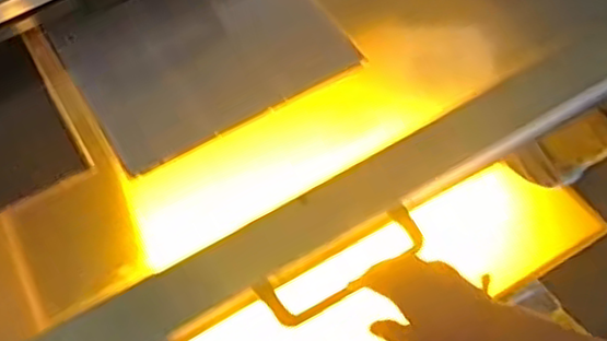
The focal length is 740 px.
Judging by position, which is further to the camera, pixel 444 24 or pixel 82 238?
pixel 444 24

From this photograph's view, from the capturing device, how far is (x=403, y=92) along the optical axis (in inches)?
48.66

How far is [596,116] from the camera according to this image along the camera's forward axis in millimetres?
1117

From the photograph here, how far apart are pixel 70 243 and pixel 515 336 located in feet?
1.794

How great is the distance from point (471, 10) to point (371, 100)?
0.717 ft

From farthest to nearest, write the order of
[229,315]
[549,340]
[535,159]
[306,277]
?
[535,159] → [229,315] → [306,277] → [549,340]

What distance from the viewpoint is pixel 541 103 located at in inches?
47.08

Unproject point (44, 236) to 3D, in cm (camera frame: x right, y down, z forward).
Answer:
(-32.6, 8.3, 90.8)

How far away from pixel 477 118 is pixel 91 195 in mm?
637

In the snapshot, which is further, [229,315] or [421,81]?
[421,81]

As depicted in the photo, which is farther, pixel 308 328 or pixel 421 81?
pixel 421 81

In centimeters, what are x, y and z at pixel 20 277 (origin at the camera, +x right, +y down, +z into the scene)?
(-35.4, 13.3, 90.0)

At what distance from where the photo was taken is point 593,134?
3.698 ft

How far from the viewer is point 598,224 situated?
1097 millimetres

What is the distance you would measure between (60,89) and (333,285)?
17.14 inches

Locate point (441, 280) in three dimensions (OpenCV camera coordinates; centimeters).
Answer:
(12.4, 10.0, 68.8)

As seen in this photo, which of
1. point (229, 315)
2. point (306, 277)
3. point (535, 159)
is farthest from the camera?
point (535, 159)

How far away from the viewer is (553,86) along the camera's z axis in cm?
120.9

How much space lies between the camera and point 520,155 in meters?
1.117

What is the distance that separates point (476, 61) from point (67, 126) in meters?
0.646

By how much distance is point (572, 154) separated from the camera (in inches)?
45.33

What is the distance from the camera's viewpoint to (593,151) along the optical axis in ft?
3.734

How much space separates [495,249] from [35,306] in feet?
2.191
